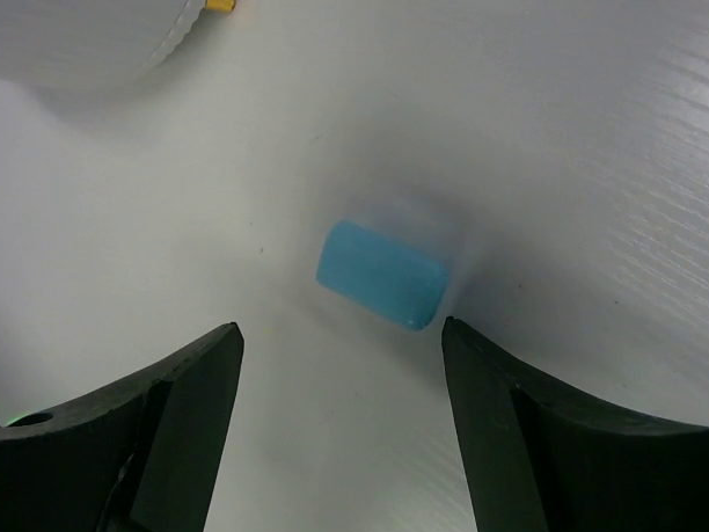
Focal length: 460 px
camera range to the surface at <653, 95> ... 114 millimetres
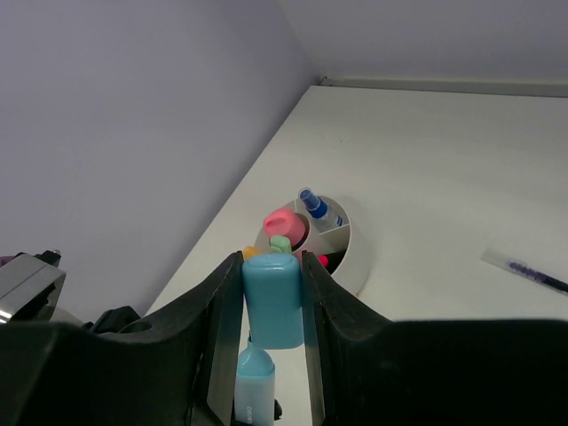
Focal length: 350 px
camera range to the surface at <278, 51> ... 735 millimetres
